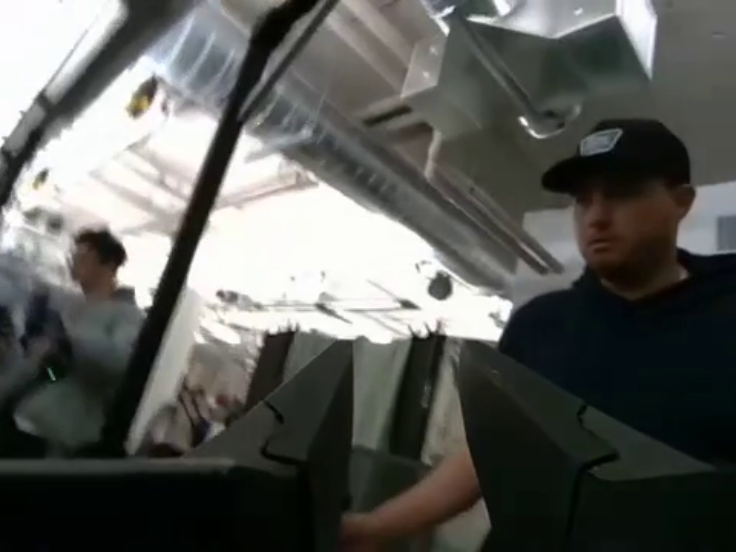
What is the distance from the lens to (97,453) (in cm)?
73.5

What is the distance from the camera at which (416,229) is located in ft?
11.51

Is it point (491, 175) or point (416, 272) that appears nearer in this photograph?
point (491, 175)

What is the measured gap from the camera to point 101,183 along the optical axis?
412.9 cm

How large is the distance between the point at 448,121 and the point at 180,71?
4.515 feet

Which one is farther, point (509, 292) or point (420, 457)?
point (509, 292)

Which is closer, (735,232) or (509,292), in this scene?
(735,232)

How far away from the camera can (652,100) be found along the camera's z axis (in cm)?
241.1

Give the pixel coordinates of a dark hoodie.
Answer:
(675, 353)

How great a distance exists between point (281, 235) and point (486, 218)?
196.8 cm

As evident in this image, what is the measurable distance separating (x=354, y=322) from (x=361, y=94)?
6.925 feet

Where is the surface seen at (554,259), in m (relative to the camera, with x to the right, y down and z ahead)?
(1.334, -0.116, 3.543)

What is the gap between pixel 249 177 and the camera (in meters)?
3.80

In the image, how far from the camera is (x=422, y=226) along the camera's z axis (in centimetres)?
349.1

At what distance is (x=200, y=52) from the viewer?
243.4cm

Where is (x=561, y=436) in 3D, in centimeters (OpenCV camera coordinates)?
(2.6, 2.1, 6.5)

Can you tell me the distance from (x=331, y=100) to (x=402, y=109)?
422 millimetres

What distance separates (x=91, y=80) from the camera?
2194 millimetres
